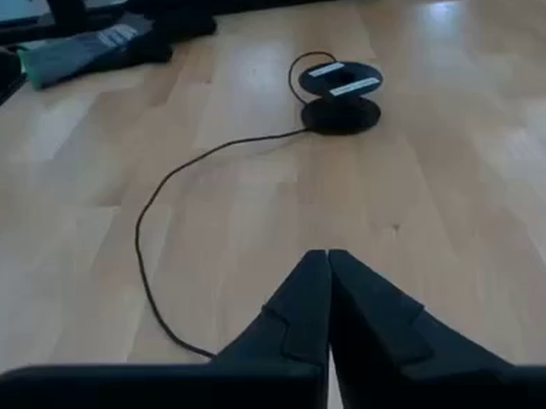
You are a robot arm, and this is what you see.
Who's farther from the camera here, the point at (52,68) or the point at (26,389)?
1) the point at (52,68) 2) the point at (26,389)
1
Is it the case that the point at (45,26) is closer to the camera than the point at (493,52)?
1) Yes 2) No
2
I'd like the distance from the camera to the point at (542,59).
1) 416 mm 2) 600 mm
1
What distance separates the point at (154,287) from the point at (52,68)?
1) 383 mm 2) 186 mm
1
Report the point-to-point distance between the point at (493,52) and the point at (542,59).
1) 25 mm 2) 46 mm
2
